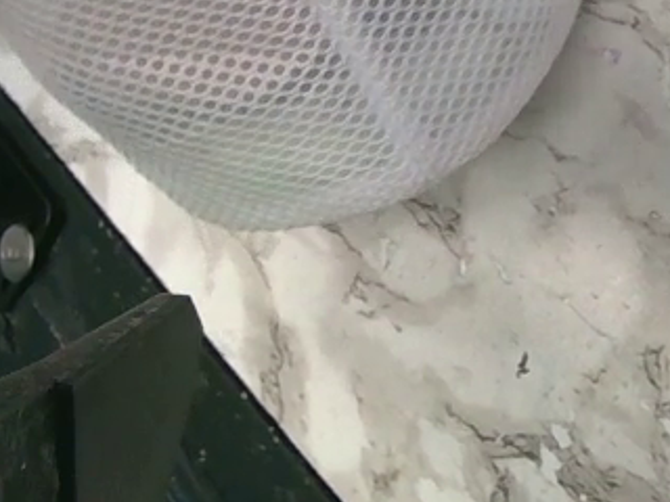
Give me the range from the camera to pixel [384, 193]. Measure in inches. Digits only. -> 10
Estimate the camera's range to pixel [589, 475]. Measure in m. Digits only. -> 0.29
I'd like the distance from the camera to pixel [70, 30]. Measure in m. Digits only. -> 0.22
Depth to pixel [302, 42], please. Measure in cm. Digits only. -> 21
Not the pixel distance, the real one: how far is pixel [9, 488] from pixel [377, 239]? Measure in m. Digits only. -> 0.26
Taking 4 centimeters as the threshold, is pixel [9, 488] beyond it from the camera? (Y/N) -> Y
